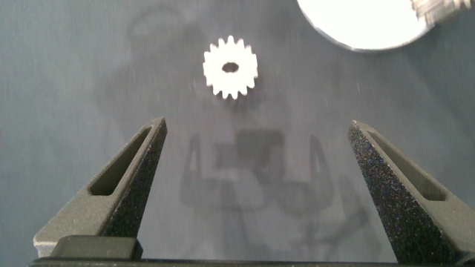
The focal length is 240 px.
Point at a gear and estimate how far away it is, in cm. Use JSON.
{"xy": [230, 65], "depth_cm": 19.4}
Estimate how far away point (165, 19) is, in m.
0.212
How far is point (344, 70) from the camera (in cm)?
21.3
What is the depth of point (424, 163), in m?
0.213
